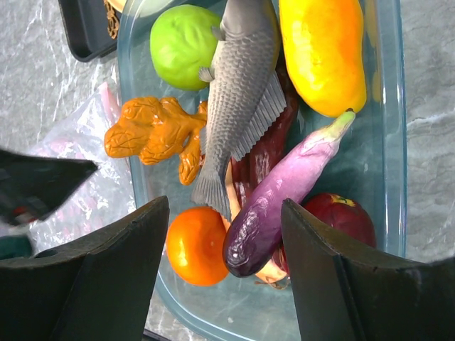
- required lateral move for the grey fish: Right.
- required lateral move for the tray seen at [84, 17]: Left.
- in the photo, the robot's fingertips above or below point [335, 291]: Above.
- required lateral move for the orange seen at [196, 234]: Left.
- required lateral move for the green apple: Left.
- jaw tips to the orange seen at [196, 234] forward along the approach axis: 5.0 centimetres.
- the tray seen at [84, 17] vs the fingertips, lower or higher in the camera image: Higher.
